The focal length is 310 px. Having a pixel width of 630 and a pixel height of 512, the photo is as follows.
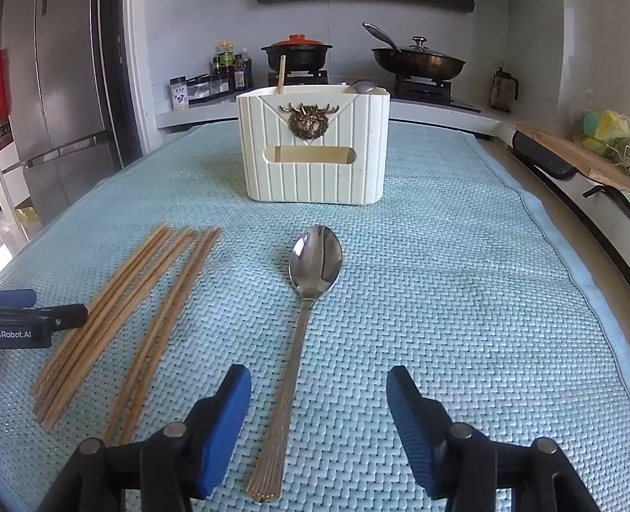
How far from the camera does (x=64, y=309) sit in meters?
0.168

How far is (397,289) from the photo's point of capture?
22.6 cm

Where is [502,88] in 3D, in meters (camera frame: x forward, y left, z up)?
(0.929, -0.742, 0.702)

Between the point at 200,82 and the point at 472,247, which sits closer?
the point at 472,247

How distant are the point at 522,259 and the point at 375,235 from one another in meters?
0.154

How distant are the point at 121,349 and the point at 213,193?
0.834ft

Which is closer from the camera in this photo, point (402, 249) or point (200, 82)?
point (402, 249)

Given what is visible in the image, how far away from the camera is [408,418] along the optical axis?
0.080 m

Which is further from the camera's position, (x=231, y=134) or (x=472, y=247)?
(x=231, y=134)

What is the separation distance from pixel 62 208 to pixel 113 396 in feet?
4.745

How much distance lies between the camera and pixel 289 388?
0.517 feet

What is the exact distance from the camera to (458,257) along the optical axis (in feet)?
0.853

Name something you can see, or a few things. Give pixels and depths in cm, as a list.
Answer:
- cream holder (317,149): 30.5 cm
- spoon (307,303): 21.0 cm
- chopsticks (118,317): 19.9 cm

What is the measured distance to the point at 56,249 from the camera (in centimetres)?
30.4

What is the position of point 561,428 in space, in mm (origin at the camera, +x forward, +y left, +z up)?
(117, -151, -99)

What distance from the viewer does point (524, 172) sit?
1.623 feet

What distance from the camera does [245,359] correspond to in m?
0.177

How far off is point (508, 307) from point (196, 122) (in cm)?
93.0
